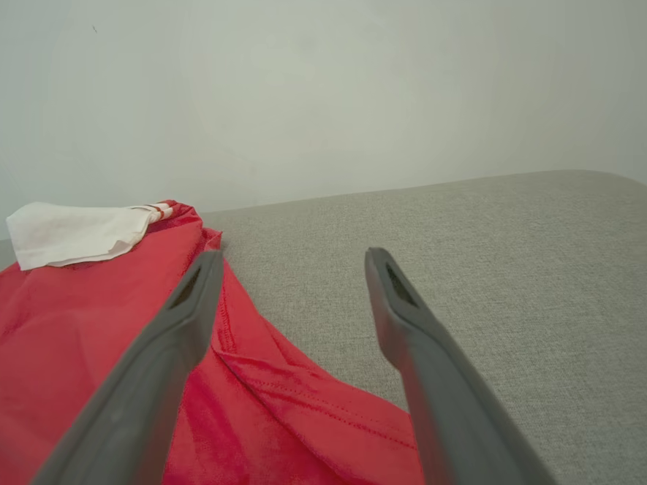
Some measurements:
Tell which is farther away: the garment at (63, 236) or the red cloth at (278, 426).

garment

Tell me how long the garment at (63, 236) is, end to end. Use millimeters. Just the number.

128

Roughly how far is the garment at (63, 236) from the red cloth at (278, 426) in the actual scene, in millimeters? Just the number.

280

